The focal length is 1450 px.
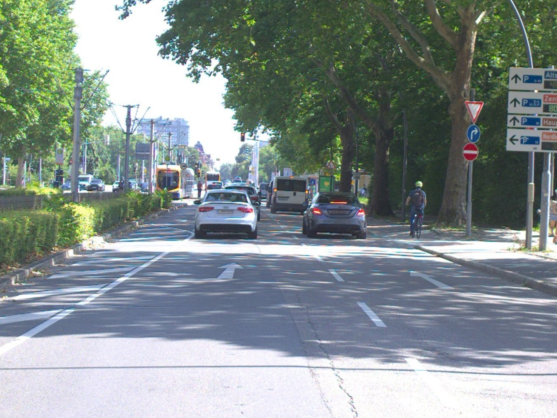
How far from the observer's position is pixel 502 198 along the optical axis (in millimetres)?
60145

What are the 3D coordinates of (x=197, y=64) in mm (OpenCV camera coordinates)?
(-3067, -5440, 54991)

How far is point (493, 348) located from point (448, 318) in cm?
368

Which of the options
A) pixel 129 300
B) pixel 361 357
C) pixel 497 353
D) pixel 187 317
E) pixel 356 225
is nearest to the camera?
pixel 361 357

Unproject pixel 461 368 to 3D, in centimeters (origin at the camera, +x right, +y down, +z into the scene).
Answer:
(173, 150, 1380)

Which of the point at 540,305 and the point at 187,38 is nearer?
the point at 540,305

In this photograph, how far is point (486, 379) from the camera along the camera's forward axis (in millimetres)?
12961

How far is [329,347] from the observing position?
14.8 metres

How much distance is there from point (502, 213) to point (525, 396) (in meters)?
50.2

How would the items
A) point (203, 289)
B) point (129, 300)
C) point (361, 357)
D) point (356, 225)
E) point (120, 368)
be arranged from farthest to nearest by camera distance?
point (356, 225), point (203, 289), point (129, 300), point (361, 357), point (120, 368)

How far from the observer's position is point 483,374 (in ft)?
44.2

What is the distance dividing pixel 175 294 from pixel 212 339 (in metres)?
6.53

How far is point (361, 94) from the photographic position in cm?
7584

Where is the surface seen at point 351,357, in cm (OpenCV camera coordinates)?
(70, 142, 1401)

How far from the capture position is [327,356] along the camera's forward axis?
1405cm

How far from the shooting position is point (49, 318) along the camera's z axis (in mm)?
17475

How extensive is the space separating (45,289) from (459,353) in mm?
9173

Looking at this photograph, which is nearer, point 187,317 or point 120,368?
point 120,368

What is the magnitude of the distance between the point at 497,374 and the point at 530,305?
9.34 m

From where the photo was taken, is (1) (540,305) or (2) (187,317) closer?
(2) (187,317)

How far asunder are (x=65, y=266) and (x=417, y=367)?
14784 mm

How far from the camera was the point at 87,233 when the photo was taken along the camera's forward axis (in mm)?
33438

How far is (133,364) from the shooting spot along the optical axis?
13.0m
